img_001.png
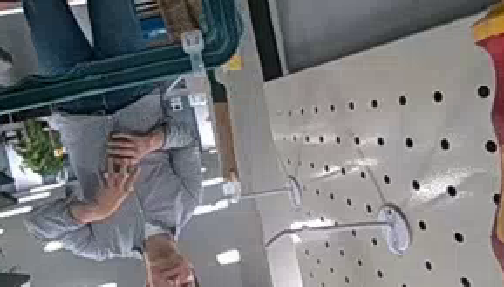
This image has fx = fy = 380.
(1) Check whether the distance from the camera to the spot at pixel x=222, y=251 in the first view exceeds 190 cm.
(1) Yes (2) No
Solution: 1
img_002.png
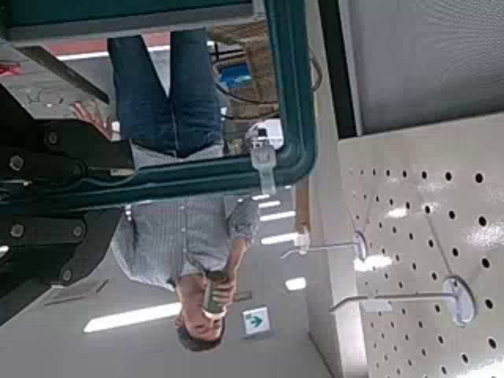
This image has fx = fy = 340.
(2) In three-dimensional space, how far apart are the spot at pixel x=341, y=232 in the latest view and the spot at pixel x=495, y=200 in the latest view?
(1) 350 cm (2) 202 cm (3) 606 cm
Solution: 2
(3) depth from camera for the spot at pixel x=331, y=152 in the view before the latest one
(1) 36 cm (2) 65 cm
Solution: 1
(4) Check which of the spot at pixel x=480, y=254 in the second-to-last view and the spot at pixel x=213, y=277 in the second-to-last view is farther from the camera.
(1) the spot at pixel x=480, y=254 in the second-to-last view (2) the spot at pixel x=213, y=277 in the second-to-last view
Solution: 2
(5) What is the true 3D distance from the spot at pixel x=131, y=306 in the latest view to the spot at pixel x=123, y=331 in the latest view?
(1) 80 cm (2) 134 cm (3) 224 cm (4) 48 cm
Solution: 4
